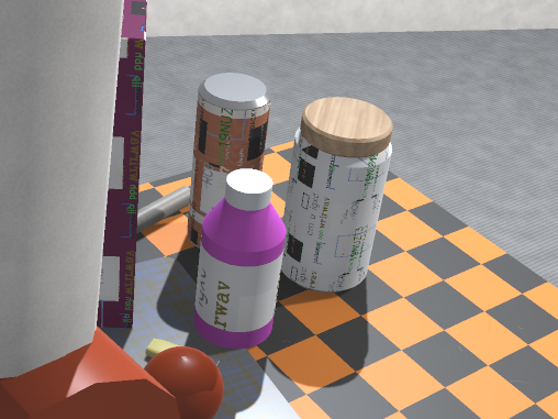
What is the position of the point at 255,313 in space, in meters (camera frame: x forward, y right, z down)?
(0.675, -0.016, 0.070)

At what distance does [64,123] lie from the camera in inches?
10.62

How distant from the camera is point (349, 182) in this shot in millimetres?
696

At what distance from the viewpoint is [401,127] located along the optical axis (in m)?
2.88

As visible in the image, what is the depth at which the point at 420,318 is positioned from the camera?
0.74 metres

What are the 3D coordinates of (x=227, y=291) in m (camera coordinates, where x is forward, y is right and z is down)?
(0.662, -0.034, 0.054)

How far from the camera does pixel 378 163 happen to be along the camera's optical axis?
0.70m

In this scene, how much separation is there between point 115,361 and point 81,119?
0.09 metres

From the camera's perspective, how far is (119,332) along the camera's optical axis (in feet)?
2.26

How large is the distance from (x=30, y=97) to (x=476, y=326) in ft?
1.78

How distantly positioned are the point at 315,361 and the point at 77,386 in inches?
15.73

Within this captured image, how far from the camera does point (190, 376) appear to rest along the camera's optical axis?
0.59 metres

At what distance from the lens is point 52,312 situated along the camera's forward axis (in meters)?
0.30

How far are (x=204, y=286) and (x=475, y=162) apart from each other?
2.18 meters

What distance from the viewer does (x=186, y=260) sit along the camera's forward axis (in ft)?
2.53

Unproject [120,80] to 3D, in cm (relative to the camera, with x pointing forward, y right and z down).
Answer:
(58.7, -9.3, -7.5)
